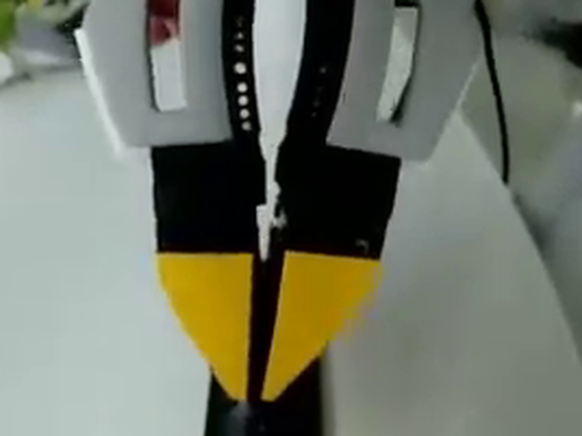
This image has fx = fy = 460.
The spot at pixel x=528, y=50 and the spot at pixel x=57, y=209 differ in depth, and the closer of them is the spot at pixel x=57, y=209.
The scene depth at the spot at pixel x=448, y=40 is 3.4 in.
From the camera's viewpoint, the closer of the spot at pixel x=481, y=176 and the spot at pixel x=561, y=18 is the spot at pixel x=481, y=176.
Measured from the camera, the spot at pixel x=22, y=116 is 15.9 in away.
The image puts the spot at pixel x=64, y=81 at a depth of 19.0 in.
